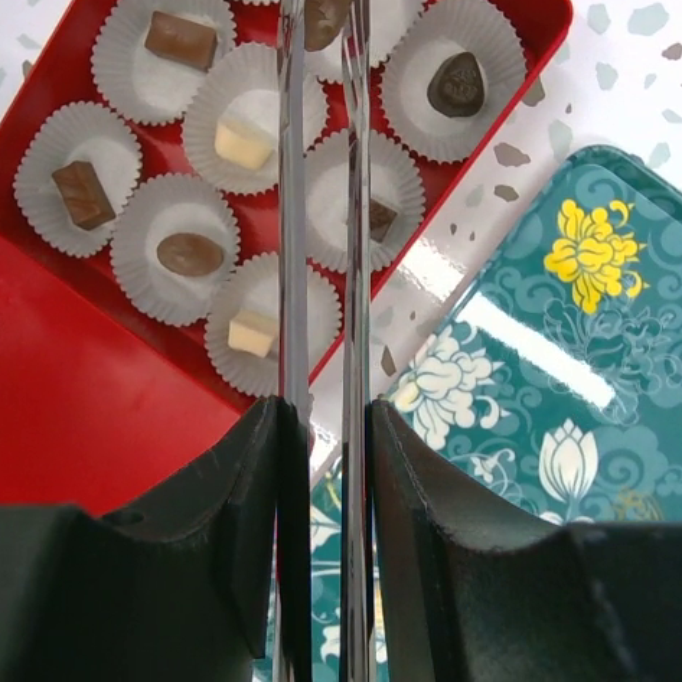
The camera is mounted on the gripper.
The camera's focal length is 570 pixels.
A vertical line starts at the photo's centre and slides sideways. To cross the brown bar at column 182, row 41 before reaching a side edge, which way should it slide, right or left?
Answer:
left
If the camera had to face away from the red box at column 28, row 387, which way would it rotate, left or right?
Answer:
right
